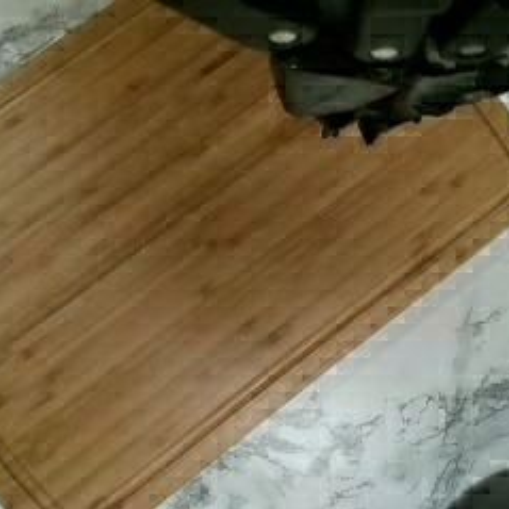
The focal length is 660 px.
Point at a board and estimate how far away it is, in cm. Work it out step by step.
Pixel: (179, 277)
Opposite edges: (54, 43), (309, 382)
Apparent size = sqrt((309 - 54)^2 + (382 - 43)^2) = 424 px
Real size: about 29.4 cm
Distance from the camera = focal length * real size / apparent size = 660 * 29.4 / 424 = 45.8 cm
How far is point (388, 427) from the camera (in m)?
0.427
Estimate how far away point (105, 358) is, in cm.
42.2
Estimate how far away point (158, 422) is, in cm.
41.5
